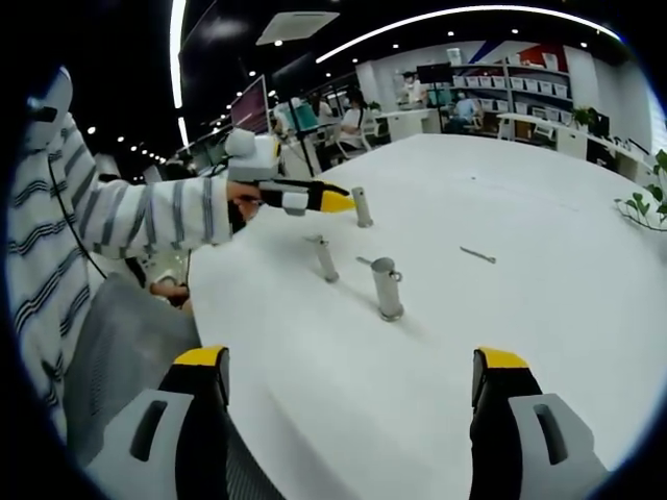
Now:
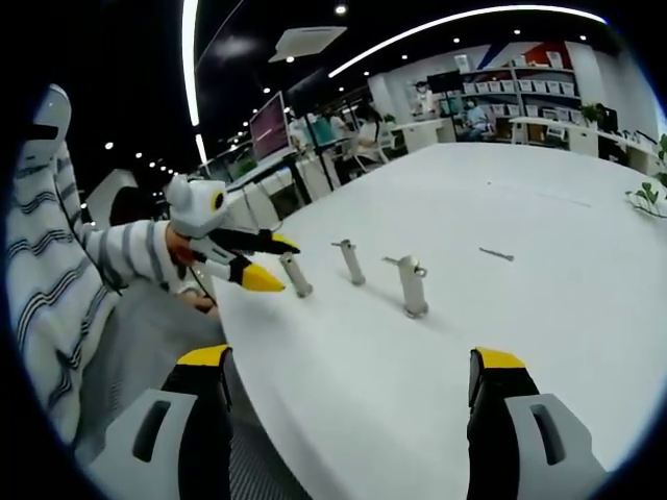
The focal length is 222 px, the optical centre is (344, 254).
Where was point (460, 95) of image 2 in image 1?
[448, 87]
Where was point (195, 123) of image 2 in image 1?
[178, 106]
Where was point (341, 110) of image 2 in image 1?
[326, 96]
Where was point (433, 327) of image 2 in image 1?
[408, 331]
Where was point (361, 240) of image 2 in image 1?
[335, 233]
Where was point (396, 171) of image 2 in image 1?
[378, 161]
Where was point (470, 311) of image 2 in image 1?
[447, 316]
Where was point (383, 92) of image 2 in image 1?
[370, 79]
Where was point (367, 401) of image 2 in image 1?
[339, 406]
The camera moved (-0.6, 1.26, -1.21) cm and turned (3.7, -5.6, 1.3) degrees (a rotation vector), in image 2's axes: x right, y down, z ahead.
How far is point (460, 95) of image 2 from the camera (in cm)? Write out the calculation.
Match in image 1: (448, 87)
Lens distortion: too large to triangulate
Estimated depth: about 356.3 cm
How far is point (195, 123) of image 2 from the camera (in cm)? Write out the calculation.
Match in image 1: (178, 106)
Lens distortion: too large to triangulate
Estimated depth: about 331.3 cm
